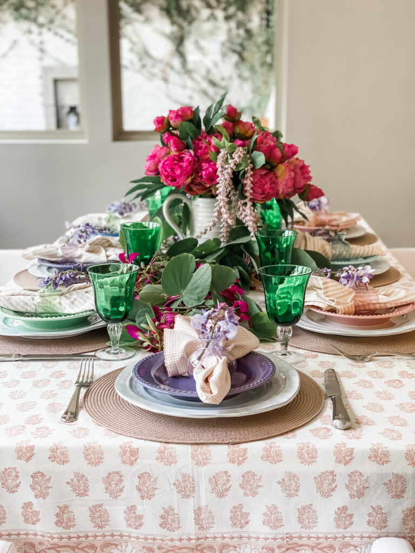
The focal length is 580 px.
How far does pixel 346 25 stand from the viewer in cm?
342

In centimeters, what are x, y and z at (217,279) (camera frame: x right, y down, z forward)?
(2, 1, 105)

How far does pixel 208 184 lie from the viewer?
4.52 feet

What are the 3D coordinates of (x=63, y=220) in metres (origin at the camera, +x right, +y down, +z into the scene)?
(-0.94, -0.37, 3.80)

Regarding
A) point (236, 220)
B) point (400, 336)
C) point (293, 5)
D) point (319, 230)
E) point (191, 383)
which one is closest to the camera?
point (191, 383)

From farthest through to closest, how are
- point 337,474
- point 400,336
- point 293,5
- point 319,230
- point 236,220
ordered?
1. point 293,5
2. point 319,230
3. point 236,220
4. point 400,336
5. point 337,474

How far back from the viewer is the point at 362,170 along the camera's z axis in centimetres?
364

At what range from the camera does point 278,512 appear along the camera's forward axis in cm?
70

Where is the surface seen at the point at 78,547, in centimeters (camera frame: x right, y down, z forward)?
(-16, 33, 71)

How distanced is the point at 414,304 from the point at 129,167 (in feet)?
9.28

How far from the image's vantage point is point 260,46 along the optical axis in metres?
3.80

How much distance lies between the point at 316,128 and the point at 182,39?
3.49 ft

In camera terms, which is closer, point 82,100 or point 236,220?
point 236,220

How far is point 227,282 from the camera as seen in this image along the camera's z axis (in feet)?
3.46

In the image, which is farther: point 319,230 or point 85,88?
point 85,88

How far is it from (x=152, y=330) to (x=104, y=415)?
23cm

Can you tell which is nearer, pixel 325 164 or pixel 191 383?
pixel 191 383

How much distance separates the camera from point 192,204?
1.52m

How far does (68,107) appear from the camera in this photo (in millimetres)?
3848

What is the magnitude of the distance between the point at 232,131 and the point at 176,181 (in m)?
0.20

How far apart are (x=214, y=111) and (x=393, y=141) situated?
2.45 metres

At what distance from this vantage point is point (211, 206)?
1460 millimetres

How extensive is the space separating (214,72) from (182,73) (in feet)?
0.69
